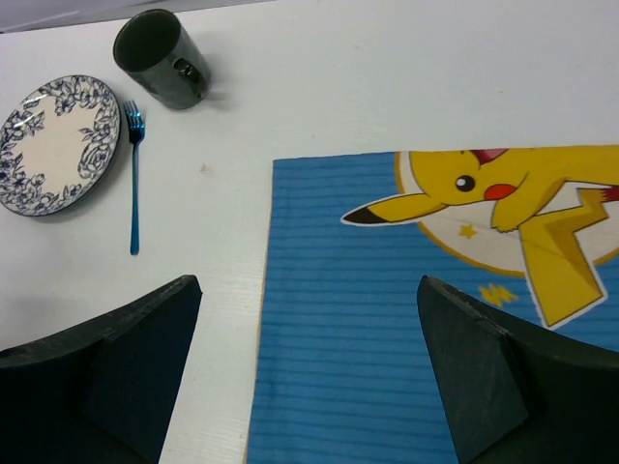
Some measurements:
To grasp the black mug, the gripper must open about 8 centimetres.
The photo places the plate at a depth of 54 centimetres.
